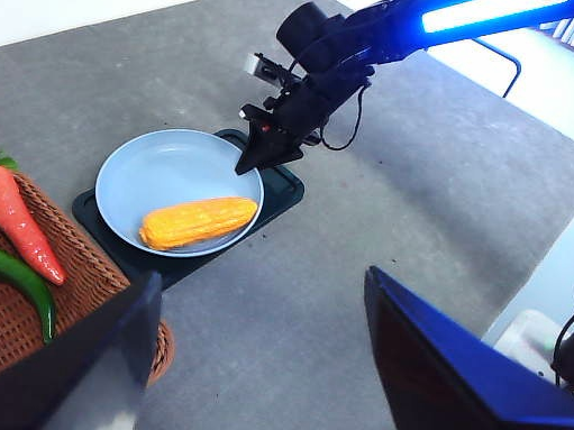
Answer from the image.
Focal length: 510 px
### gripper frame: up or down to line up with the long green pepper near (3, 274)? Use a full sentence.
In the gripper's own frame, pointing straight at the long green pepper near (3, 274) requires the gripper to move down.

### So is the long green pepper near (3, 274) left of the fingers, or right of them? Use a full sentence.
From the hand's current position, the long green pepper near (3, 274) is to the left.

